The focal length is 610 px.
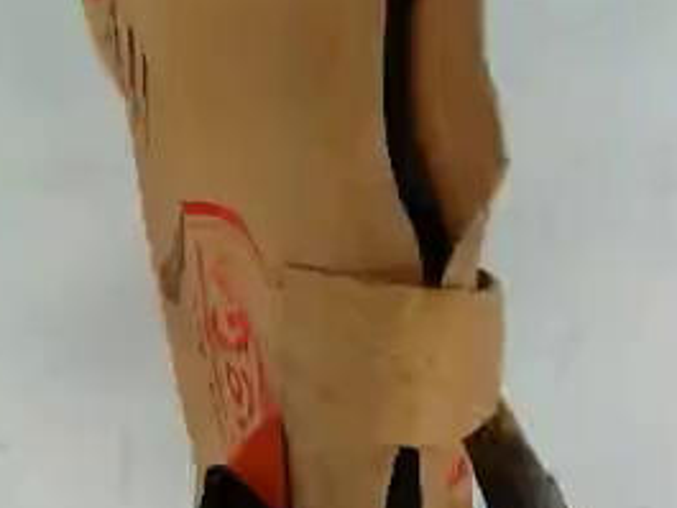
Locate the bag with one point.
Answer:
(272, 39)

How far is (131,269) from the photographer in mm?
561

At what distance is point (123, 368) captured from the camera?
1.888 feet

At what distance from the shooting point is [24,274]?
0.56 meters

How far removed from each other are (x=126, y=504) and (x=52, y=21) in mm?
462

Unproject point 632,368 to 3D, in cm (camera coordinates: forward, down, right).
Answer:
(60.1, 11.3, 28.3)

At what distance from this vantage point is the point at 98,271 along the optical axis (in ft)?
1.84

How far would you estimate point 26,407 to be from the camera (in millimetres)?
577

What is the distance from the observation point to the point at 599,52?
55.5 centimetres

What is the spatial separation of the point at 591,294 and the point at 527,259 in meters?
0.07

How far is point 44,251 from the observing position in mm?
554

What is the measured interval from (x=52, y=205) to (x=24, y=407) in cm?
20.7

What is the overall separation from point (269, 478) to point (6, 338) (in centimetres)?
53.1

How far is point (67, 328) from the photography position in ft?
1.86

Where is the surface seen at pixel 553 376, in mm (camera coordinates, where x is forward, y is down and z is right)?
(598, 121, 207)
